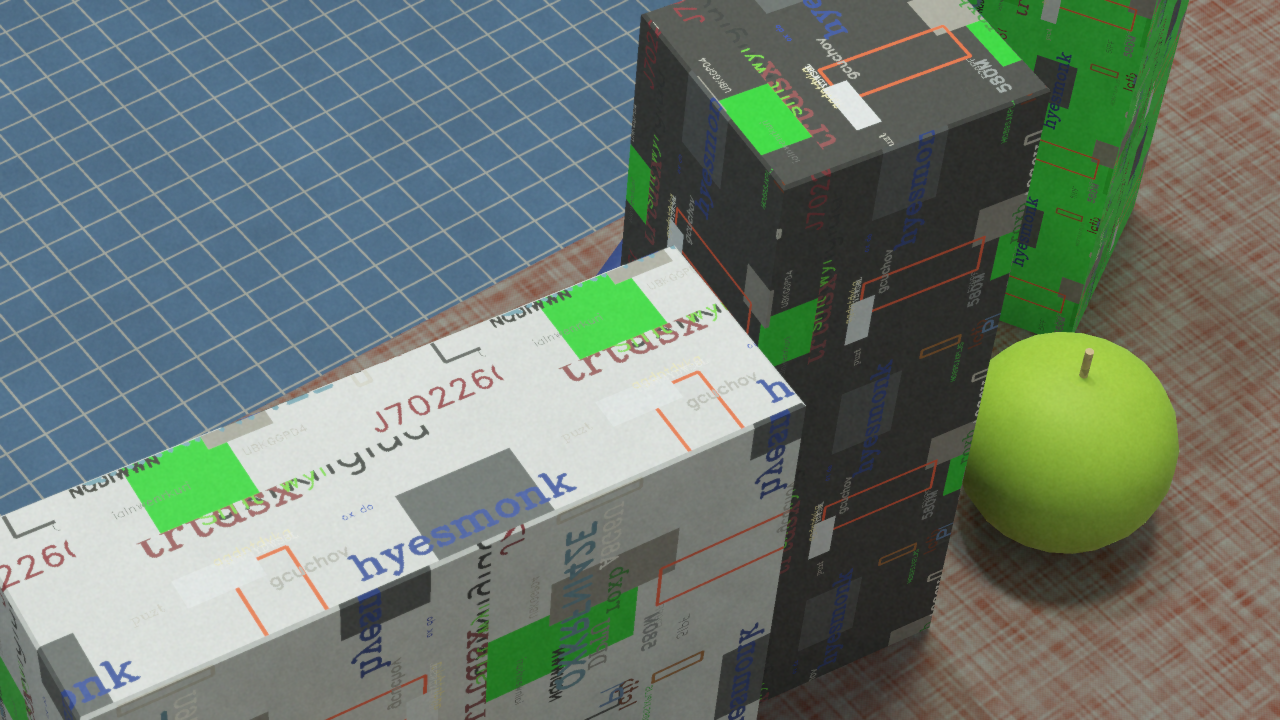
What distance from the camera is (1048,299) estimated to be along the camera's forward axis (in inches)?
35.91

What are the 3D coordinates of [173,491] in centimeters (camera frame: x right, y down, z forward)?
(-9.6, 2.7, 60.5)

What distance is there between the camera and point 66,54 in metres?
1.933

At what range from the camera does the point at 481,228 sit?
1.852 metres

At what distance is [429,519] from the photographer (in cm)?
60.4

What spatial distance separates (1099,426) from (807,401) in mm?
133

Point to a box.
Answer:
[845, 266]

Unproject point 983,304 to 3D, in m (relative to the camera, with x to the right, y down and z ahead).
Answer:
(0.086, -0.014, 0.739)

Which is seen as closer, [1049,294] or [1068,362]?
[1068,362]

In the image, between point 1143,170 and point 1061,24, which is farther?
point 1143,170

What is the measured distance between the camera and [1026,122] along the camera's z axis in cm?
69.2

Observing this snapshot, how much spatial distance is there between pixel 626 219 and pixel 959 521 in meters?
0.180

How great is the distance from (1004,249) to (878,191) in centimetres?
5.8

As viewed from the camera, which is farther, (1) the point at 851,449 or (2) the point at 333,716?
(1) the point at 851,449

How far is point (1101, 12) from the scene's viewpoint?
82.6cm

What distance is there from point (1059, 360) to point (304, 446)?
0.966 ft

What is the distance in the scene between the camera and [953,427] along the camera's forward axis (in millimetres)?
774

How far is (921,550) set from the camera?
0.812m
